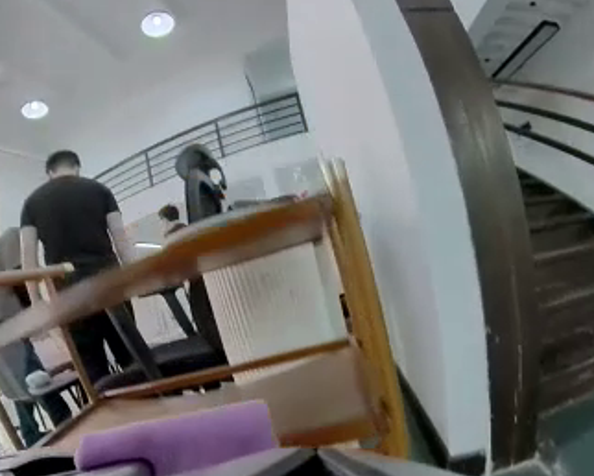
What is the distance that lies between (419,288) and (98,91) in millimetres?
6336

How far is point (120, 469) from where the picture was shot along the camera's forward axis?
10.4cm

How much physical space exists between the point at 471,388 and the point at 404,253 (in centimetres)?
34.6

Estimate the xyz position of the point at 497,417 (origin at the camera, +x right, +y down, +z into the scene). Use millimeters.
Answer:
(441, 368, 432)

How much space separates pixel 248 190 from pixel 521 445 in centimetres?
442.1

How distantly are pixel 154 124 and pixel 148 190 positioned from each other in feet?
3.749

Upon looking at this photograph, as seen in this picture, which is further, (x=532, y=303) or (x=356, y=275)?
(x=532, y=303)

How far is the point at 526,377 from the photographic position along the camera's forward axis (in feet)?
1.422

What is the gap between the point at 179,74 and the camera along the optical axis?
14.979 feet

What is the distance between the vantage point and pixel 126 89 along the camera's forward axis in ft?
15.046

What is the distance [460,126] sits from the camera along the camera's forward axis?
0.509 metres

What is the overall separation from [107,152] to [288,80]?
332.7cm

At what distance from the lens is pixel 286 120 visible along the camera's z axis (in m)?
4.444

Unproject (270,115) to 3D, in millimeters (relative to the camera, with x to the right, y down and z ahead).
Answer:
(-428, -1951, 4468)

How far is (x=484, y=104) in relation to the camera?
1.655 feet

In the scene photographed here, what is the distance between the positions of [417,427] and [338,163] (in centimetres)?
86.5

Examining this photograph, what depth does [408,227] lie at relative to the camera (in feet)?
1.924

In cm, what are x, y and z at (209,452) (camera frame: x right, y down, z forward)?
(-5.4, 11.9, 12.6)

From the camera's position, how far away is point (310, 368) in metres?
0.454

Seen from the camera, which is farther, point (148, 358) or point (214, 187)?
point (214, 187)

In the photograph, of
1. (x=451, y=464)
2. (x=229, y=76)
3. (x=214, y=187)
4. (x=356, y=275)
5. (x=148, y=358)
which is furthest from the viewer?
(x=229, y=76)

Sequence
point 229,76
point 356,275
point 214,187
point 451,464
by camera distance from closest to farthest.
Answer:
point 356,275
point 451,464
point 214,187
point 229,76

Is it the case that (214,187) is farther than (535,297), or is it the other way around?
(214,187)
